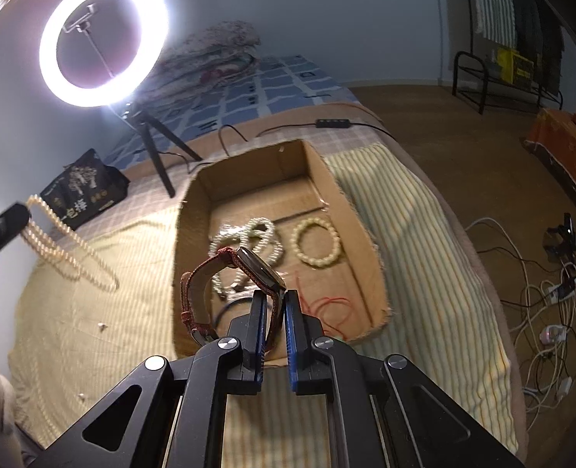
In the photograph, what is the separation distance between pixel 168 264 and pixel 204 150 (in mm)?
297

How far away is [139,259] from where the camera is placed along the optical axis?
31.5 cm

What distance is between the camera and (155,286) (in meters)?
0.28

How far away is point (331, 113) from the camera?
0.48 metres

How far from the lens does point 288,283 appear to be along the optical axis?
0.788 feet

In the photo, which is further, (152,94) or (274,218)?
(152,94)

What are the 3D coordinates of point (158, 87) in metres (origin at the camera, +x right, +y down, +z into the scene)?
(-0.605, -0.705, 0.849)

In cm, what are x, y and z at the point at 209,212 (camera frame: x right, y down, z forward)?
(-11.3, -3.2, 33.0)

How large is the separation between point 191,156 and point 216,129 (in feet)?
0.57

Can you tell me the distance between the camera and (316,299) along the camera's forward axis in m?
0.22

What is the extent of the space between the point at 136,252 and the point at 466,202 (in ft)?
3.18

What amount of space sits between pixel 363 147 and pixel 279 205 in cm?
17.9

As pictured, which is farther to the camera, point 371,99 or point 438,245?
point 371,99

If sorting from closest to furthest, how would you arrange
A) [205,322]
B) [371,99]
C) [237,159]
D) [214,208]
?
[205,322] → [237,159] → [214,208] → [371,99]

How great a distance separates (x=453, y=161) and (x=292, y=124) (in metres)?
0.79

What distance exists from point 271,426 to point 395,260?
20.4cm

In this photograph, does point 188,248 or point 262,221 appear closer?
point 188,248

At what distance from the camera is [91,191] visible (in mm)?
403

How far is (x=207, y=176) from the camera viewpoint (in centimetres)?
31.6

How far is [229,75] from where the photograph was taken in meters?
0.91

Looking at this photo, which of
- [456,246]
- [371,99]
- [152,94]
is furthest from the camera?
[371,99]

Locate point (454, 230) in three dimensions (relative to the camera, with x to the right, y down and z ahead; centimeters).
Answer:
(21.6, -0.5, 25.3)

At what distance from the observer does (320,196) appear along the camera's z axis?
0.30m
